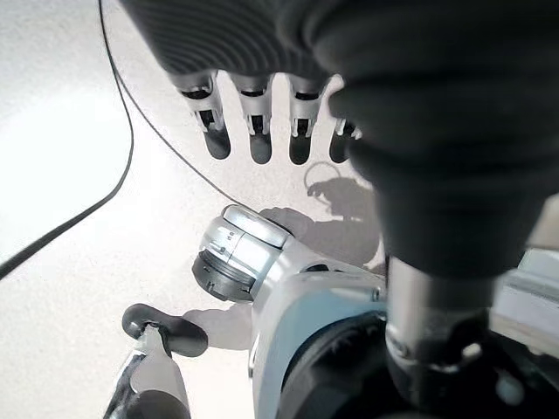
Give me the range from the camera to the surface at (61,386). 0.555 meters.
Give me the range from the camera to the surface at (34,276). 0.529 meters.
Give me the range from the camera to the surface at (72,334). 0.549 meters.
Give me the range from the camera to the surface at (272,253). 0.260 meters.
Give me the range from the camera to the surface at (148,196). 0.566 meters.
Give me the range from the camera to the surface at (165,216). 0.576 meters.
